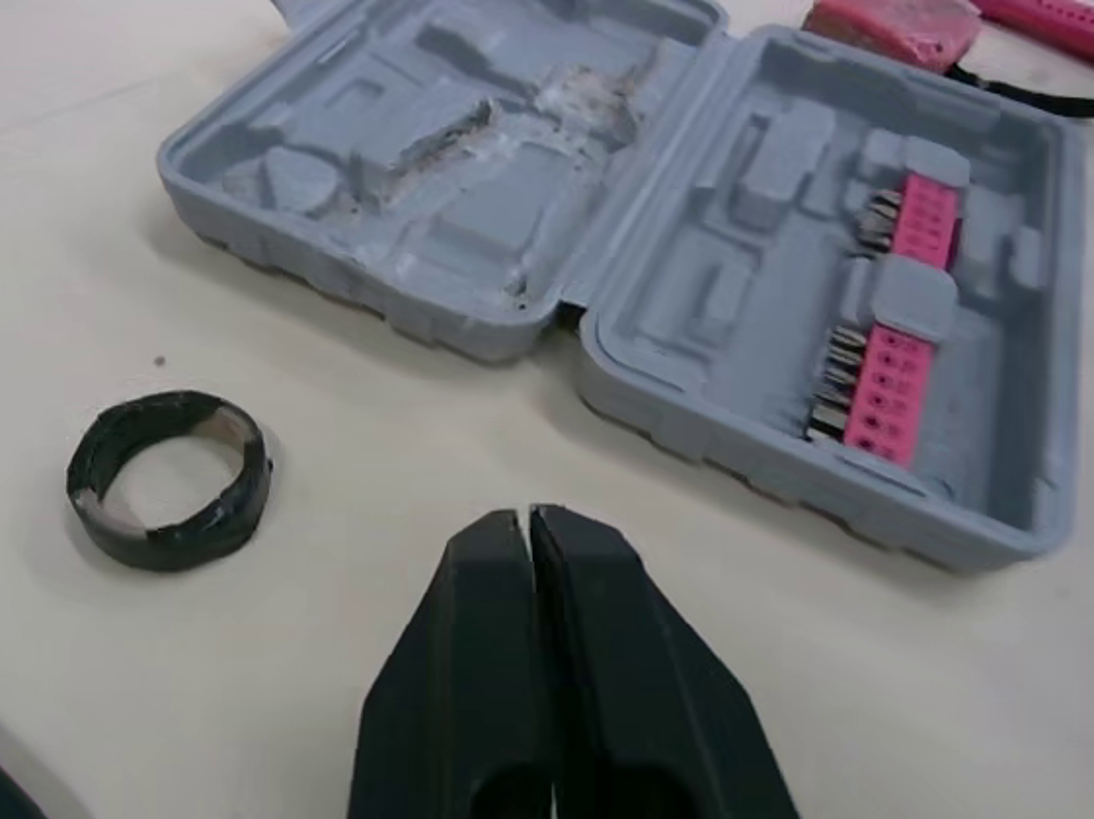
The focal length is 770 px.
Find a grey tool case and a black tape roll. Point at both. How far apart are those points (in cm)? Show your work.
Grey tool case: at (467, 166), depth ≈ 25.0 cm
Black tape roll: at (221, 527), depth ≈ 16.6 cm
Difference in the image plane ≈ 12.4 cm
Depth difference = 25.0 − 16.6 = 8.4 cm
Total distance = √(difference in the image plane² + depth difference²) = √(12.4² + 8.4²) = 15.0 cm
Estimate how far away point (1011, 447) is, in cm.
18.8
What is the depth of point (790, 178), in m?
0.235
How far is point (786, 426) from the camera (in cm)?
18.7
